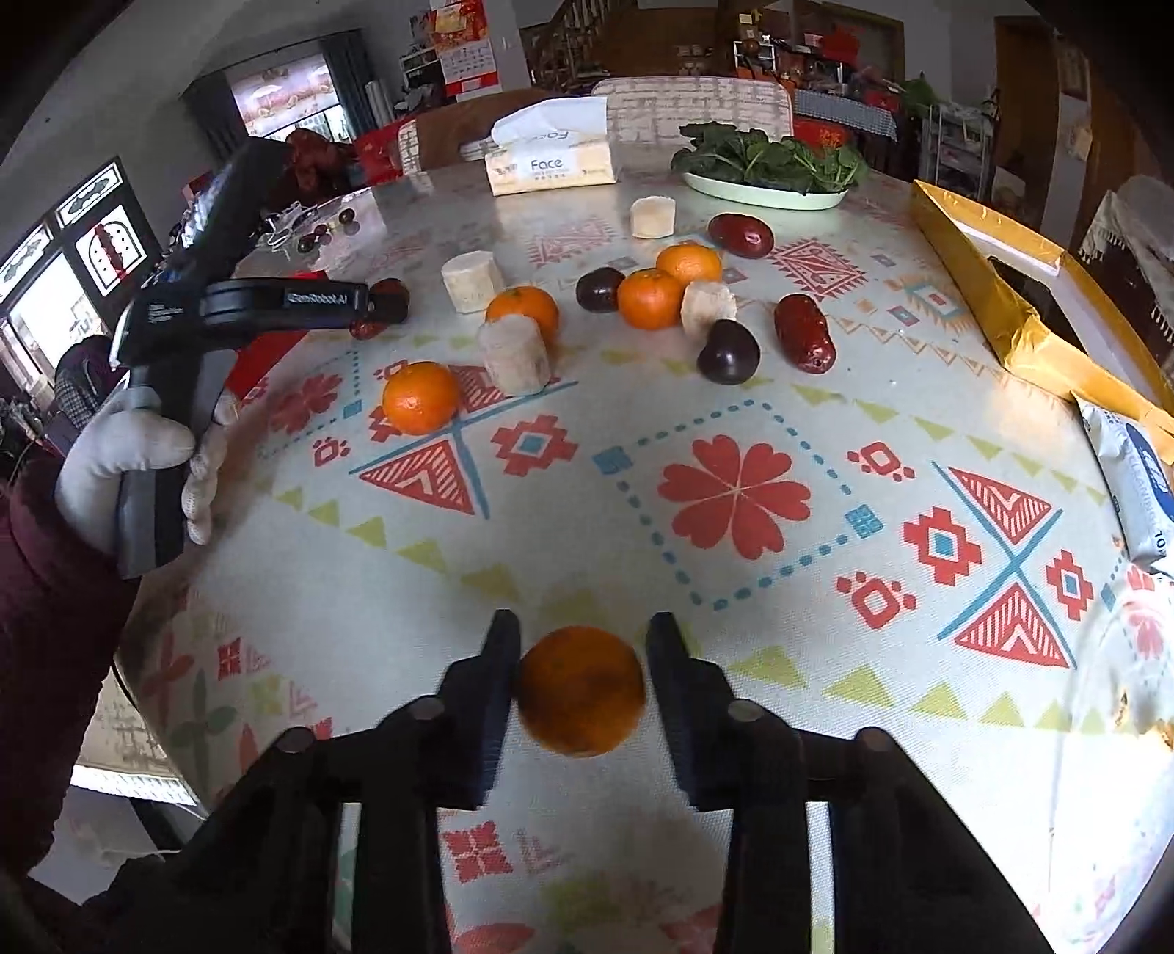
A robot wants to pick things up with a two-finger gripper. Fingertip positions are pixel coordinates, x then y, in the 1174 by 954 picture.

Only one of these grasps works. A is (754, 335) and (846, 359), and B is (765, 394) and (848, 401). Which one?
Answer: A

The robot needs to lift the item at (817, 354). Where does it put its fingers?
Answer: [[759, 348], [841, 349]]

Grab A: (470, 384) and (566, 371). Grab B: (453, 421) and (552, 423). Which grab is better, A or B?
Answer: A

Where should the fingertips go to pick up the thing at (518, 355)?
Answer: [[475, 371], [566, 365]]

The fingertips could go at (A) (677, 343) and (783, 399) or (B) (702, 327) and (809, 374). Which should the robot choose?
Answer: A

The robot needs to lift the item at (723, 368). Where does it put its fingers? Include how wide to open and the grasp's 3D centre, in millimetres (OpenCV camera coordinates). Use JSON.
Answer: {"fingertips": [[673, 363], [781, 377]], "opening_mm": 48, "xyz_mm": [64, -59, 182]}

